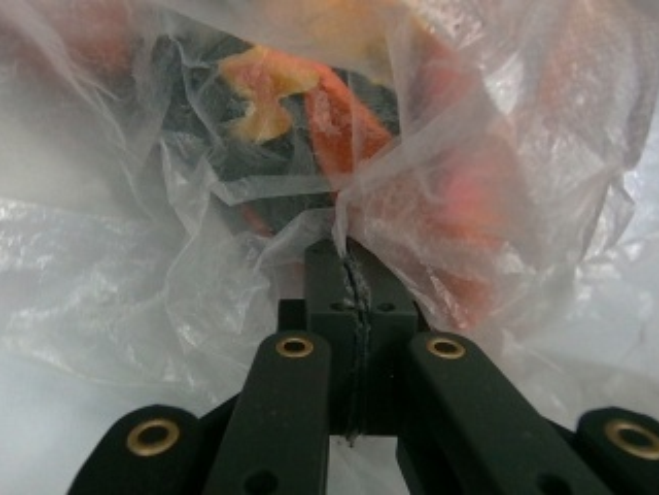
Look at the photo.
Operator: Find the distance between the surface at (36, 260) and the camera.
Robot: 0.121m from the camera.
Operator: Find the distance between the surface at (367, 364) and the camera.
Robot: 0.080m from the camera.
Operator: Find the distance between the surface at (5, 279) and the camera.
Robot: 0.114m from the camera.
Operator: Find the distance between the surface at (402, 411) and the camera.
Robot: 0.077m from the camera.
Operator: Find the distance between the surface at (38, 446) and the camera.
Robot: 0.113m from the camera.
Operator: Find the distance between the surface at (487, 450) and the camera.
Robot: 0.053m from the camera.
